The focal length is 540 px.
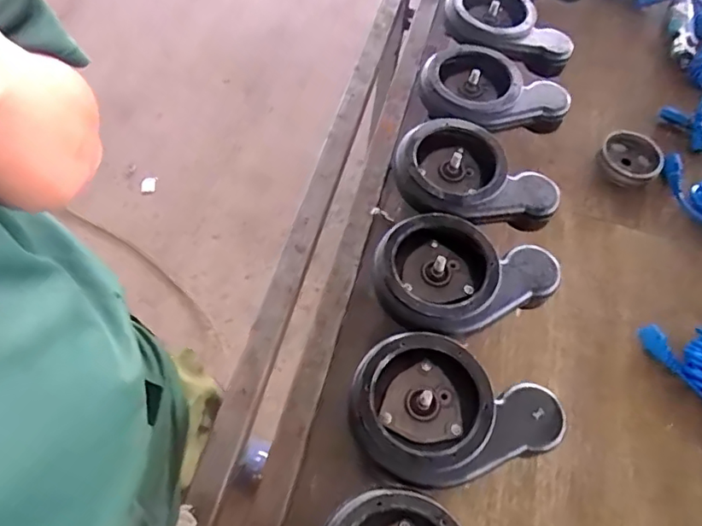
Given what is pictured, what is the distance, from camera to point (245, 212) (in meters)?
1.783

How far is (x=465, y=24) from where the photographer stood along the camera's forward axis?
2.245ft

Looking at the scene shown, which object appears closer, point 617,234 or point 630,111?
point 617,234

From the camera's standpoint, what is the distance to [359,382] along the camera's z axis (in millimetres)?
445

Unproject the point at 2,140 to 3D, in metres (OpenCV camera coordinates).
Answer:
(-0.146, -0.051, 0.227)

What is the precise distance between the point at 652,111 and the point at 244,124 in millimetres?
1378

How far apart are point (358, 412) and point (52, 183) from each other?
269 mm

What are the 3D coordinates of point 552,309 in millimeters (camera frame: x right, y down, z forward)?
(268, 62, 724)

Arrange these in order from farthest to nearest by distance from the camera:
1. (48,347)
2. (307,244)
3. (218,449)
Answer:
1. (307,244)
2. (218,449)
3. (48,347)

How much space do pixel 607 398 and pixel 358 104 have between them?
53.8 centimetres

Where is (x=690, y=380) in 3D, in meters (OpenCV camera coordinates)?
(0.403, 0.139, 0.644)

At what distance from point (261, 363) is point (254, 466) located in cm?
74.3

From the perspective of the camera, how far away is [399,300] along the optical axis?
0.484m

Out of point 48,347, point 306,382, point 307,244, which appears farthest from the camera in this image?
point 307,244

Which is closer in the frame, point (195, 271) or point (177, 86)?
point (195, 271)

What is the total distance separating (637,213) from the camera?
78.4 centimetres

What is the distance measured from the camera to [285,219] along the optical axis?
174.7 cm

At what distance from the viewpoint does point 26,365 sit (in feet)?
1.003

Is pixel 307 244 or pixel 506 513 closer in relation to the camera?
pixel 506 513

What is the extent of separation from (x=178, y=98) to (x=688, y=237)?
169.6cm

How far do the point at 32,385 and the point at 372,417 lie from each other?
0.235 meters

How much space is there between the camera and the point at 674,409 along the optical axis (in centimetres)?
65.4

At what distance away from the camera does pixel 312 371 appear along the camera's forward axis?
630mm
